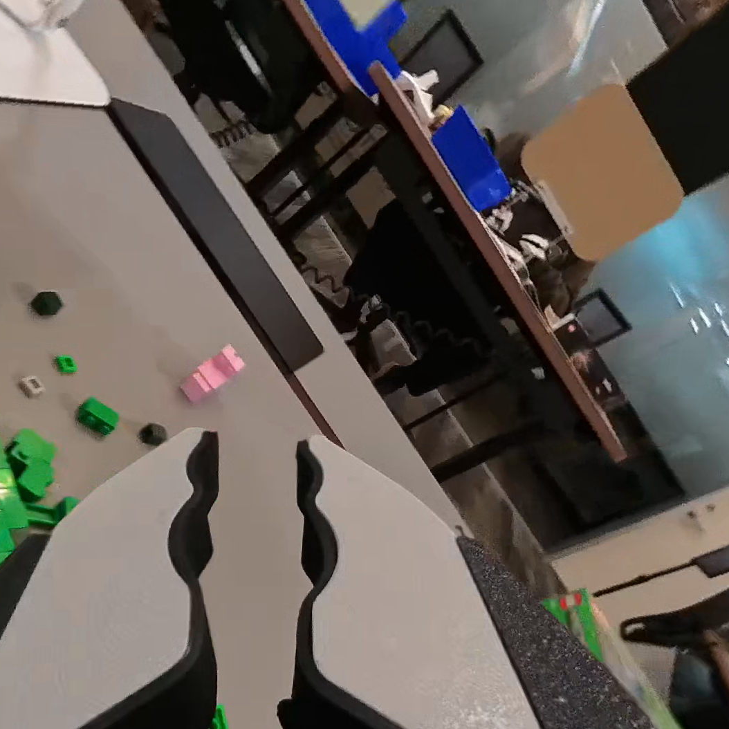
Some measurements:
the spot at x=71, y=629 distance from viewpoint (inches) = 2.5
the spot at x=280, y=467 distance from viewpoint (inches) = 14.1
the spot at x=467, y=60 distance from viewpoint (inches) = 103.3
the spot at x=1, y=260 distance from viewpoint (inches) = 9.9
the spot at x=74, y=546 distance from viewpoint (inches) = 3.1
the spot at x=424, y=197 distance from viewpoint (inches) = 66.5
